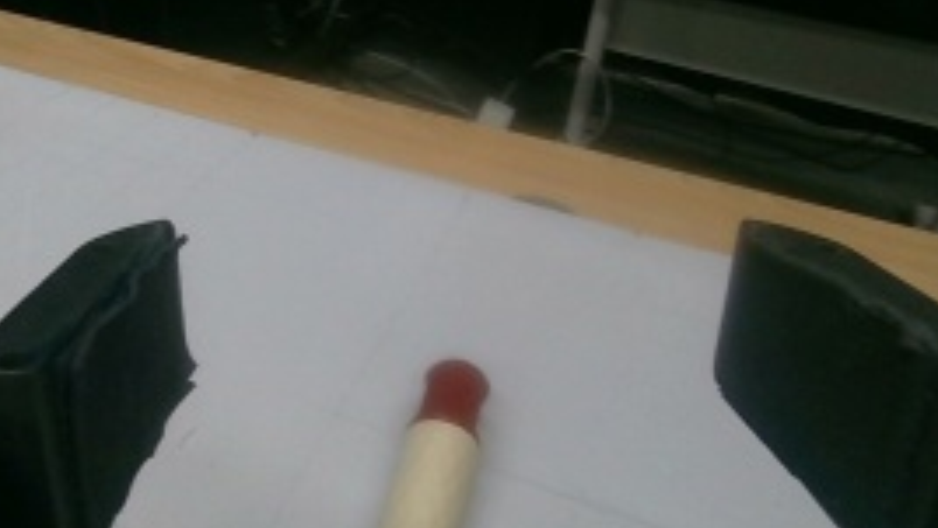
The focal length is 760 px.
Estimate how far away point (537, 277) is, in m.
0.320
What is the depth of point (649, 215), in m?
0.391
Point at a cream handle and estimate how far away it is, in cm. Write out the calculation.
Location: (421, 522)
Edges: (385, 507), (463, 527)
Span in the image = sqrt((463 - 385)**2 + (527 - 507)**2) = 81 px
True span ~ 2.2 cm
Depth = focal length * true span / span in the image = 760 * 2.2 / 81 = 20.6 cm
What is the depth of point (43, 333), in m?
0.070
